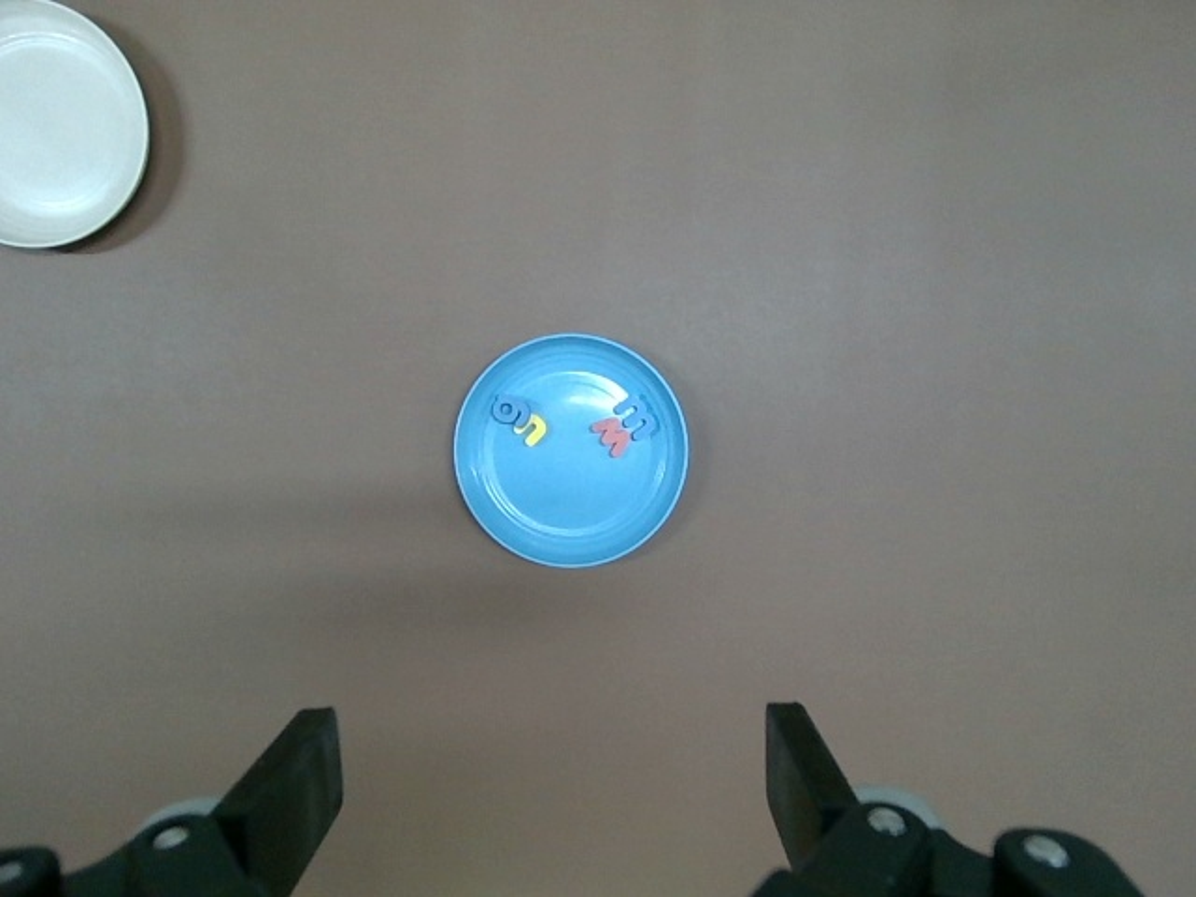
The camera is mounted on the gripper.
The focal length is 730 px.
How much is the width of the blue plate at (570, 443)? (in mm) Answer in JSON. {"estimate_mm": 195}
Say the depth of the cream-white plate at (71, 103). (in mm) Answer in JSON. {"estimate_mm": 603}
